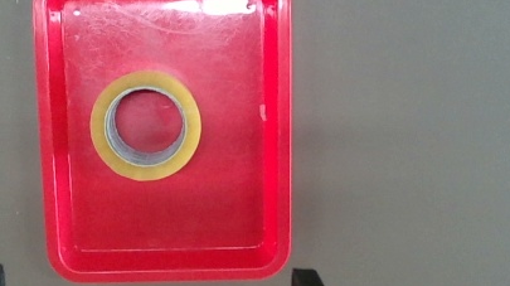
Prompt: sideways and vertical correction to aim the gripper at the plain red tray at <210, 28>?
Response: It needs 0.043 m right and 0.097 m up.

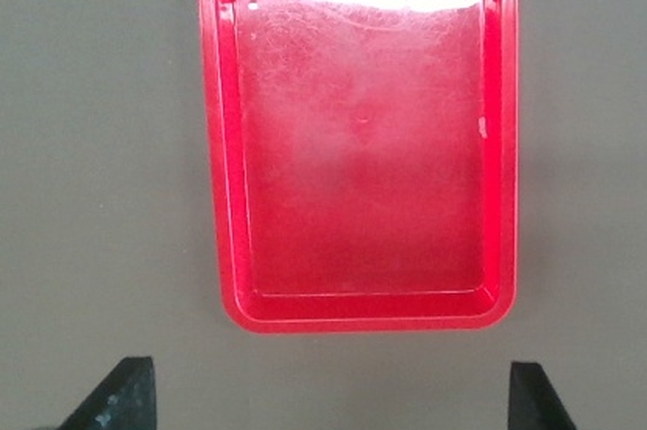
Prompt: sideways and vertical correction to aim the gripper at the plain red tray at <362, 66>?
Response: It needs 0.001 m right and 0.095 m up.

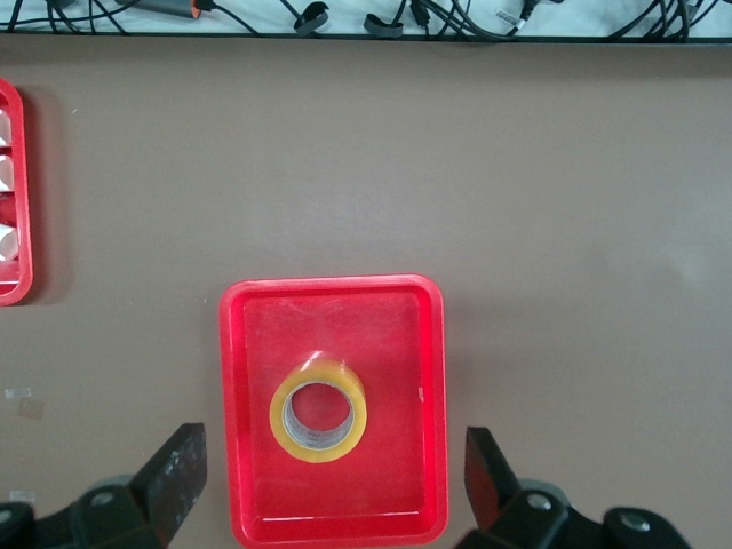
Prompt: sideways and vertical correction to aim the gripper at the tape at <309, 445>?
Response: It needs 0.056 m left and 0.179 m down.

